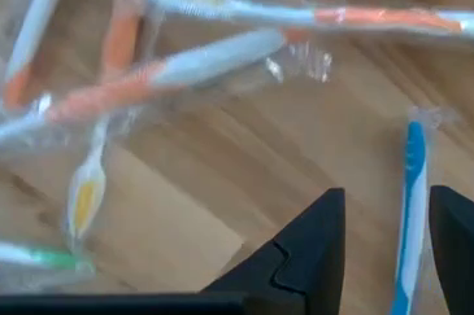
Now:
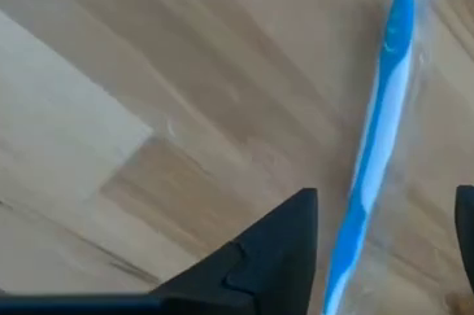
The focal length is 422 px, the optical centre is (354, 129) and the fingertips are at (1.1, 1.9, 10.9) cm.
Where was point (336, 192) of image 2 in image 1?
[384, 283]
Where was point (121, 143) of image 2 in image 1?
[224, 251]
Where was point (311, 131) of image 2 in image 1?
[359, 233]
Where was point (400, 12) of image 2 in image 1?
[414, 139]
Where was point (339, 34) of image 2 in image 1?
[372, 160]
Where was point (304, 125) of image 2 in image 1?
[353, 229]
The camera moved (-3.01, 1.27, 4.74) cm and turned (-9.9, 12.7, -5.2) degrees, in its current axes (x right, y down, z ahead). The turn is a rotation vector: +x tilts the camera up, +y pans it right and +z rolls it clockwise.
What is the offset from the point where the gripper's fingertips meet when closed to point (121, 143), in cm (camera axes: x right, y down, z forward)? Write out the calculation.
Match in image 1: (224, 251)
Lens distortion: small
Corrected for the turn = (224, 251) rotated by (9.9, -12.7, 5.2) degrees = (110, 166)
Shift in y = 166 - 143 = 23 px
Pixels from centre = 166 - 129 = 37 px
Depth = (focal length * move down - pixels from centre * move ahead) / shift = (422 * 1.27 - 37 * 4.74) / 23 = (535.94 - 175.38) / 23 = 360.56 / 23 = 15.7 cm
Right of the camera = (x - centre x) * depth / focal length = (121 - 354) * 15.7 / 422 = -8.7 cm
Down from the camera = (y - centre y) * depth / focal length = (143 - 129) * 15.7 / 422 = 0.5 cm
From the fingertips = (right, down, depth) - fingertips = (-8.7, 0.5, 15.7) - (1.1, 1.9, 10.9) = (-9.8, -1.4, 4.8) cm
Is that point where the fingertips would close? no
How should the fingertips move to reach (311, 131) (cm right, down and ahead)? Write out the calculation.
Match in image 1: (359, 233)
Lens distortion: small
Corrected for the turn = (359, 233) rotated by (9.9, -12.7, 5.2) degrees = (259, 155)
Shift in x = 259 - 311 = -52 px
Pixels from centre = 259 - 354 = -95 px
Depth = (focal length * move right - pixels from centre * move ahead) / shift = (422 * (-3.01) - (-95) * 4.74) / (-52) = (-1270.22 - (-450.3)) / (-52) = -819.92 / (-52) = 15.8 cm
Right of the camera = (x - centre x) * depth / focal length = (311 - 354) * 15.8 / 422 = -1.6 cm
Down from the camera = (y - centre y) * depth / focal length = (131 - 129) * 15.8 / 422 = 0.1 cm
From the fingertips = (right, down, depth) - fingertips = (-1.6, 0.1, 15.8) - (1.1, 1.9, 10.9) = (-2.7, -1.8, 4.9) cm
Is that point where the fingertips would close? no
